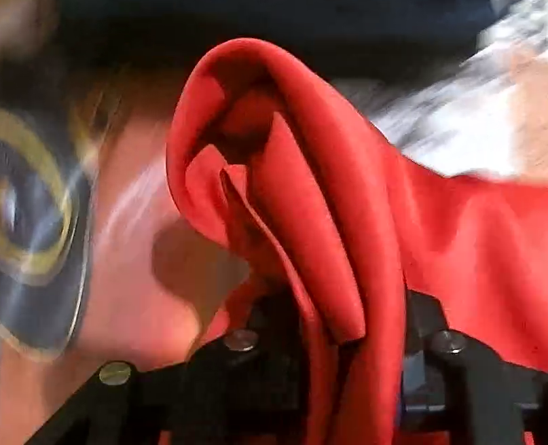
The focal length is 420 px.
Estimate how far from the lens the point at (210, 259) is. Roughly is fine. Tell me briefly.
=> Close to 196 millimetres.
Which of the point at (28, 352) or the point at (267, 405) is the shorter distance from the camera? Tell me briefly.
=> That's the point at (267, 405).
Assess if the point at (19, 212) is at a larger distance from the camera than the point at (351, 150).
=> Yep
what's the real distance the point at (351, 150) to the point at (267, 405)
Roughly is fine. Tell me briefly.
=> Close to 54 millimetres.
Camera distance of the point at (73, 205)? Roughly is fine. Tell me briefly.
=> Close to 200 millimetres.
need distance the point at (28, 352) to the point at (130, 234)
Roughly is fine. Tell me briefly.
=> It's about 85 millimetres.
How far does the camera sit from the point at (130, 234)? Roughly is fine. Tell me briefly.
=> About 198 millimetres from the camera.
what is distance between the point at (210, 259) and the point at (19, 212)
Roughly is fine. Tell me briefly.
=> About 106 millimetres, straight-line.
